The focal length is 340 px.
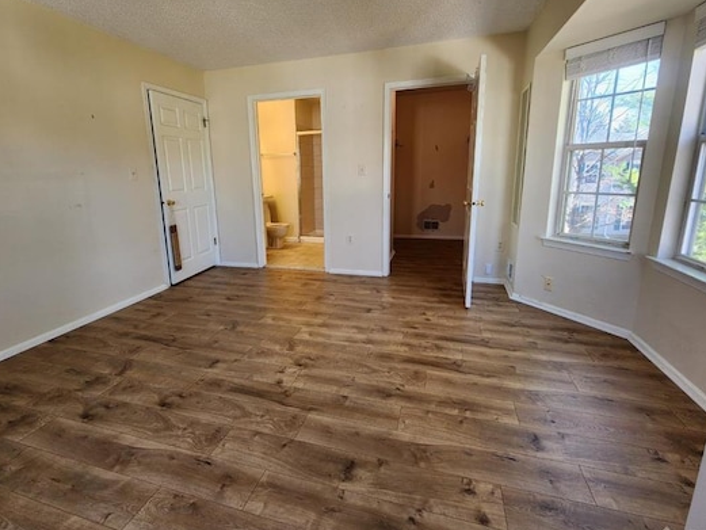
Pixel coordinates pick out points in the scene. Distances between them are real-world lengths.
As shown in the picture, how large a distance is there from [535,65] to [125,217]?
151 inches

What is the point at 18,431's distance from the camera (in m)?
1.62

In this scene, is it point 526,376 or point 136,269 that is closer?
point 526,376

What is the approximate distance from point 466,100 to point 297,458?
19.1 feet

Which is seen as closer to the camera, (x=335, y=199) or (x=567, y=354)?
(x=567, y=354)

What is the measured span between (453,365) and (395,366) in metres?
0.37

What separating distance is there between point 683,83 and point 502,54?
61.5 inches

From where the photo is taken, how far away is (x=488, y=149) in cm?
343

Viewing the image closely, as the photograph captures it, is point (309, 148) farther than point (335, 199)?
Yes

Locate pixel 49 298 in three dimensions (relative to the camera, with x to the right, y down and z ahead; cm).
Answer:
(-232, 25, 248)

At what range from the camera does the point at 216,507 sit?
1.29 m

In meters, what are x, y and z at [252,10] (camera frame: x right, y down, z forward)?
(-0.77, -1.95, 2.41)

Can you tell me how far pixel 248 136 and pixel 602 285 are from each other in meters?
3.75

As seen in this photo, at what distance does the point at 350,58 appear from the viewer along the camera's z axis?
3442 mm

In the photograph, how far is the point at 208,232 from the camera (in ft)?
13.8

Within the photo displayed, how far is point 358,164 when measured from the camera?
3.71 metres

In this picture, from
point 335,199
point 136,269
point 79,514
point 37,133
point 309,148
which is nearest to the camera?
point 79,514

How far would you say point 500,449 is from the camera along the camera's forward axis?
159cm

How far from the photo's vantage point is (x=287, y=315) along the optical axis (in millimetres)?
2944

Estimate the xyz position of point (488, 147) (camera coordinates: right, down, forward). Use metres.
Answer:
(1.35, -1.20, 3.43)

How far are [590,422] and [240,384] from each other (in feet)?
5.97

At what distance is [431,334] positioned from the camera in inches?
103

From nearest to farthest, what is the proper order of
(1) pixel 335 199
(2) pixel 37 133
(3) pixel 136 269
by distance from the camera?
(2) pixel 37 133 → (3) pixel 136 269 → (1) pixel 335 199
